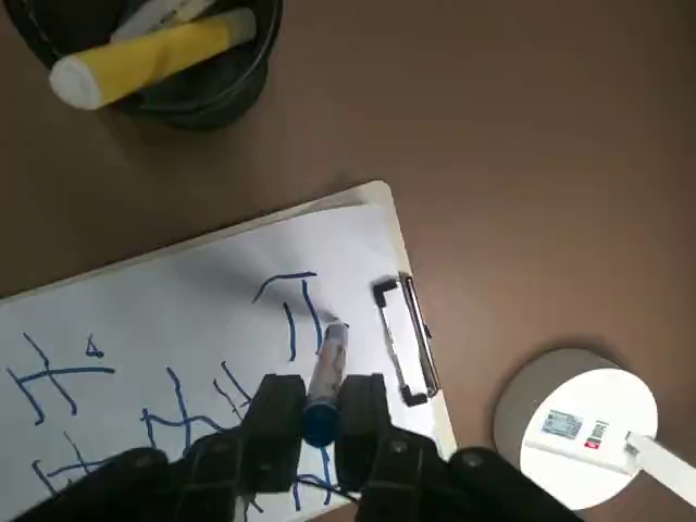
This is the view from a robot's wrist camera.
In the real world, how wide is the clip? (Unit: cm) The true width of the clip is 3.0 centimeters.
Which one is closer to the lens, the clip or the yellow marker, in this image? Of the clip and the yellow marker, nearest the camera position is the yellow marker.
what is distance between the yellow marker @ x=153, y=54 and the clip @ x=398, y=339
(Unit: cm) In the real scene, the yellow marker and the clip are separated by 21.5 centimeters, point to point.
